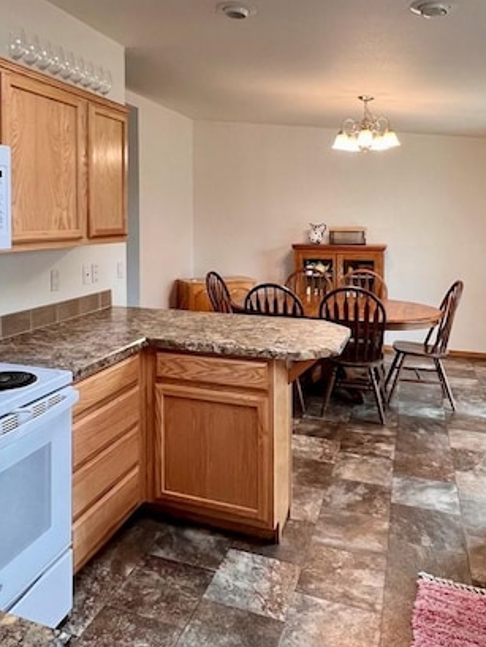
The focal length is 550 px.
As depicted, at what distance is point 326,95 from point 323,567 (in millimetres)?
3121

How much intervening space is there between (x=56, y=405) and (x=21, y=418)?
0.17m

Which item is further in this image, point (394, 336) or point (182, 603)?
point (394, 336)

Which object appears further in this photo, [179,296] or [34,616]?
[179,296]

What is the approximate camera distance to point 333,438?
12.9 ft

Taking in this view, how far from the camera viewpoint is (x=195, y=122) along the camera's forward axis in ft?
19.7

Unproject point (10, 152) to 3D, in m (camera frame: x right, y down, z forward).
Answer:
(-0.85, -0.63, 1.86)

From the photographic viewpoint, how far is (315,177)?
19.7 feet

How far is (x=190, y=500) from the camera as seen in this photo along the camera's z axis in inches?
106

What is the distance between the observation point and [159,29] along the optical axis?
260 centimetres

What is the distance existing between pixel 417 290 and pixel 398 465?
2.94 meters

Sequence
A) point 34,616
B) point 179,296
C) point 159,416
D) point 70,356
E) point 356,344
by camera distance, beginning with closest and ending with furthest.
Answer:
point 34,616, point 70,356, point 159,416, point 356,344, point 179,296

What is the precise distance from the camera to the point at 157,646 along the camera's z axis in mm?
2029

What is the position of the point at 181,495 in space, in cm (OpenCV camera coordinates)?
(-30, 76, 269)

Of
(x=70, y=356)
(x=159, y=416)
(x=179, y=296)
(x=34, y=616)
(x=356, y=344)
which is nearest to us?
(x=34, y=616)

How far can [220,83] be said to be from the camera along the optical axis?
3.77 metres

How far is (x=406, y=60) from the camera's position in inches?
115

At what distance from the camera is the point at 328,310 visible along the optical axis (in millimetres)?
4250

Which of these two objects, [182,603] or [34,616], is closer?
[34,616]

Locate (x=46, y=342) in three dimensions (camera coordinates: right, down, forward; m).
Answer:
(-0.88, 0.07, 2.44)

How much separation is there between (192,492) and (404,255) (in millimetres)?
4134

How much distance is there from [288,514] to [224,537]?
0.38 metres

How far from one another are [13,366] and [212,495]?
112 centimetres
